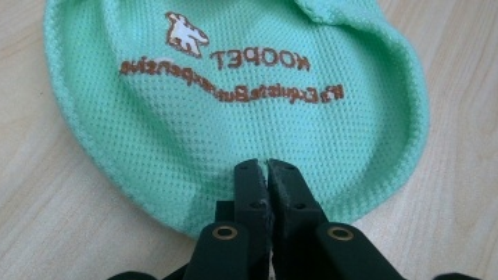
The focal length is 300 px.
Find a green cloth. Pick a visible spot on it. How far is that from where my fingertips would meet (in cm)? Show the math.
Where the fingertips would meet: pixel (262, 186), depth ≈ 11.4 cm
Green cloth: pixel (203, 85), depth ≈ 10.0 cm
Forward = object depth - fingertip depth = 10.0 - 11.4 = -1.4 cm
Right of the fingertips ≈ -2.1 cm
Down from the fingertips ≈ -3.5 cm
Distance = sqrt(forward^2 + right^2 + down^2) = sqrt((-1.4)^2 + (-2.1)^2 + (-3.5)^2) = 4.3 cm
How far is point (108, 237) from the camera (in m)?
0.10
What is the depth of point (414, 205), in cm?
12.4
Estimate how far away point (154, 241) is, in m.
0.10
